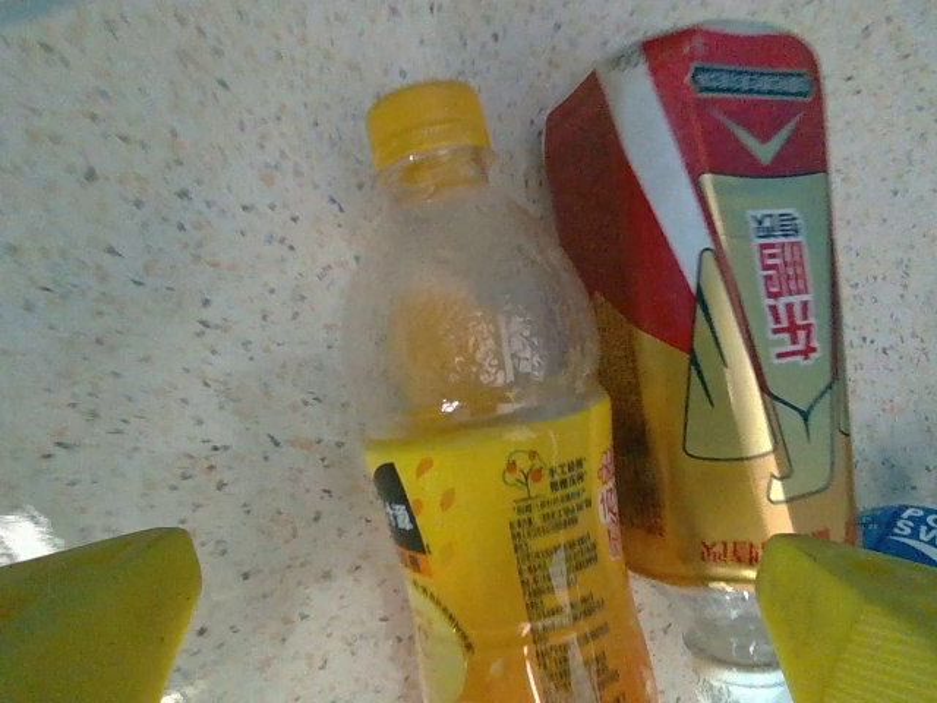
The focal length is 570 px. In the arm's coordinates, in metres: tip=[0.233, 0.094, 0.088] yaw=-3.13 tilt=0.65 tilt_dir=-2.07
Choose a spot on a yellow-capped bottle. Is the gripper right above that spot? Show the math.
Yellow-capped bottle: at (491, 485)
Where the gripper would land: (430, 524)
Offset right in the picture ≈ 0.011 m
Offset up in the picture ≈ 0.009 m
Picture right, in the arm's axes = (cos(yaw), sin(yaw)) = (cos(-3.13), sin(-3.13)) = (-1.000, -0.012)
Picture up, in the arm's axes = (-sin(yaw), cos(yaw)) = (0.012, -1.000)
Move = offset right * picture right + offset up * picture up = 0.011 * (-1.000, -0.012) + 0.009 * (0.012, -1.000) = (-0.011, -0.009) m
Goal = tip + move = (0.233, 0.094) + (-0.011, -0.009) = (0.222, 0.085) m
Distance to move = sqrt((-0.011)^2 + (-0.009)^2) = 0.014 m
Lined up (within 0.02 m)? 0.014 < 0.02, so yes
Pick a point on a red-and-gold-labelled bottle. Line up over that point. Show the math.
Red-and-gold-labelled bottle: at (718, 324)
Where the gripper would land: (430, 524)
Offset right in the picture ≈ 0.067 m
Offset up in the picture ≈ 0.044 m
Picture right, in the arm's axes = (cos(yaw), sin(yaw)) = (cos(-3.13), sin(-3.13)) = (-1.000, -0.012)
Picture up, in the arm's axes = (-sin(yaw), cos(yaw)) = (0.012, -1.000)
Move = offset right * picture right + offset up * picture up = 0.067 * (-1.000, -0.012) + 0.044 * (0.012, -1.000) = (-0.066, -0.045) m
Goal = tip + move = (0.233, 0.094) + (-0.066, -0.045) = (0.167, 0.049) m
Distance to move = sqrt((-0.066)^2 + (-0.045)^2) = 0.080 m
Lined up before the move (within 0.02 m)? 0.080 >= 0.02, so no
